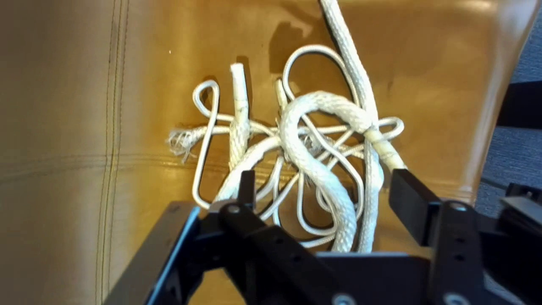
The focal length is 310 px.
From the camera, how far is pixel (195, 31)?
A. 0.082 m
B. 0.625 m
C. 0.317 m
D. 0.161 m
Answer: C
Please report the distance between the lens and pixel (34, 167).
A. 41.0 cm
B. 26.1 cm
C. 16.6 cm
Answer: B
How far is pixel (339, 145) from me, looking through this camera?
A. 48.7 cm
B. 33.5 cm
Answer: B
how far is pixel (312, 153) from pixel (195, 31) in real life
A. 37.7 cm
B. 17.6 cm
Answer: B
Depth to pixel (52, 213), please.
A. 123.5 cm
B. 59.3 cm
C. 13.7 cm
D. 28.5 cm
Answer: D
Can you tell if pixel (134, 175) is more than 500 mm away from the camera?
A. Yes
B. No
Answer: B
